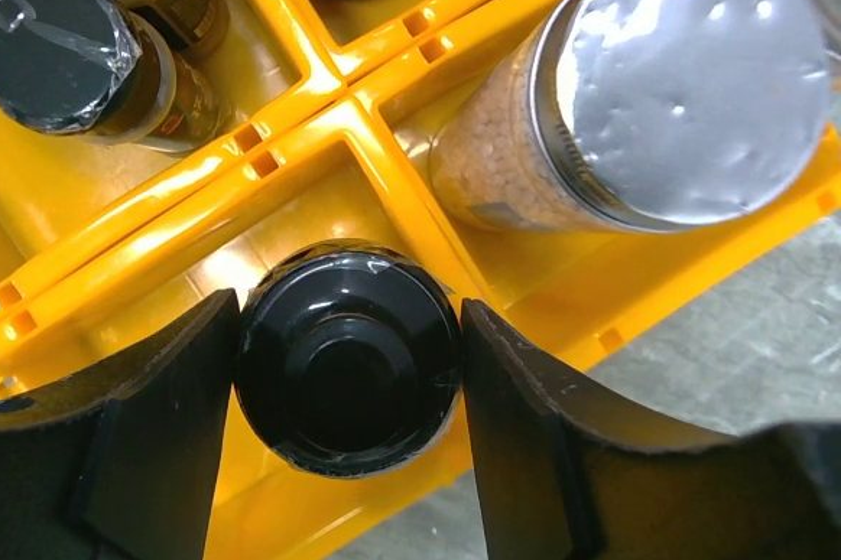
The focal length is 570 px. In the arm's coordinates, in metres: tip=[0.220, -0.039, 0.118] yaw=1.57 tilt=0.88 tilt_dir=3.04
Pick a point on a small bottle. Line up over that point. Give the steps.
Small bottle: pixel (71, 64)
Where the gripper would land: (354, 308)
Gap right in the image ≈ -0.071 m
Gap up in the image ≈ 0.061 m
Image right, in the arm's axes = (cos(yaw), sin(yaw)) = (cos(1.57), sin(1.57)) = (0.001, 1.000)
Image up, in the arm's axes = (-sin(yaw), cos(yaw)) = (-1.000, 0.001)
Move = gap right × image right + gap up × image up = -0.071 × (0.001, 1.000) + 0.061 × (-1.000, 0.001) = (-0.061, -0.071) m
Target = tip + move = (0.220, -0.039) + (-0.061, -0.071) = (0.159, -0.110) m
Length of the move = √((-0.061)² + (-0.071)²) = 0.094 m
Lined up before the move (within 0.02 m)? 0.094 ≥ 0.02, so no
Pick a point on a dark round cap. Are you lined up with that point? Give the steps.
Dark round cap: pixel (347, 378)
Where the gripper would land: (354, 308)
Gap right in the image ≈ -0.004 m
Gap up in the image ≈ -0.012 m
Image right, in the arm's axes = (cos(yaw), sin(yaw)) = (cos(1.57), sin(1.57)) = (0.001, 1.000)
Image up, in the arm's axes = (-sin(yaw), cos(yaw)) = (-1.000, 0.001)
Move = gap right × image right + gap up × image up = -0.004 × (0.001, 1.000) + (-0.012) × (-1.000, 0.001) = (0.012, -0.004) m
Target = tip + move = (0.220, -0.039) + (0.012, -0.004) = (0.232, -0.043) m
Length of the move = √(0.012² + (-0.004)²) = 0.013 m
Lined up (within 0.02 m)? 0.013 < 0.02, so yes
